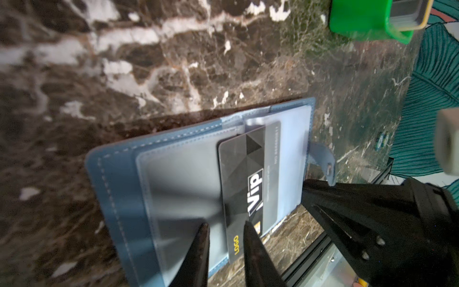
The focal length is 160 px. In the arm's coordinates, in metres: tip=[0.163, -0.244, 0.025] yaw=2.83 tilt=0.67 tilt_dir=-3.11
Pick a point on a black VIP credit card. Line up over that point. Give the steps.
Black VIP credit card: at (247, 152)
Where the gripper would land: (218, 226)
Offset right in the image ≈ 0.020 m
Offset up in the image ≈ 0.041 m
Image right, in the arm's axes = (cos(yaw), sin(yaw)) = (cos(2.83), sin(2.83)) = (-0.952, 0.307)
Image up, in the arm's axes = (-sin(yaw), cos(yaw)) = (-0.307, -0.952)
Move = offset right * image right + offset up * image up = 0.020 * (-0.952, 0.307) + 0.041 * (-0.307, -0.952) = (-0.032, -0.033) m
Target = tip + move = (0.163, -0.244) + (-0.032, -0.033) = (0.131, -0.277) m
Distance to move = sqrt((-0.032)^2 + (-0.033)^2) = 0.046 m
Lined up before moving (within 0.02 m)? 0.046 >= 0.02, so no
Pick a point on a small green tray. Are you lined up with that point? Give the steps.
Small green tray: at (359, 18)
Where the gripper would land: (218, 226)
Offset right in the image ≈ 0.115 m
Offset up in the image ≈ 0.123 m
Image right, in the arm's axes = (cos(yaw), sin(yaw)) = (cos(2.83), sin(2.83)) = (-0.952, 0.307)
Image up, in the arm's axes = (-sin(yaw), cos(yaw)) = (-0.307, -0.952)
Move = offset right * image right + offset up * image up = 0.115 * (-0.952, 0.307) + 0.123 * (-0.307, -0.952) = (-0.147, -0.082) m
Target = tip + move = (0.163, -0.244) + (-0.147, -0.082) = (0.016, -0.326) m
Distance to move = sqrt((-0.147)^2 + (-0.082)^2) = 0.168 m
Lined up (within 0.02 m)? 0.168 >= 0.02, so no
